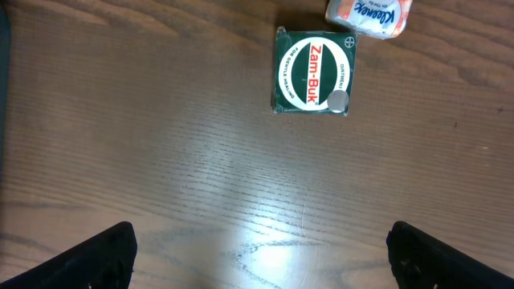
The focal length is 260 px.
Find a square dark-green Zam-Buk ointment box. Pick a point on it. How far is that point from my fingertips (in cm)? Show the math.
Where the fingertips would meet: pixel (257, 237), depth ≈ 9.5 cm
Square dark-green Zam-Buk ointment box: pixel (315, 53), depth ≈ 19.7 cm
Forward = object depth − fingertip depth = 19.7 − 9.5 = 10.2 cm
Right of the fingertips ≈ 4.3 cm
Down from the fingertips ≈ -10.3 cm
Total distance = √(forward² + right² + down²) = √(10.2² + 4.3² + (-10.3)²) = 15.1 cm
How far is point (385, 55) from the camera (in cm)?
22.0
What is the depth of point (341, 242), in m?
0.273
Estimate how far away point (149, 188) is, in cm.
26.0
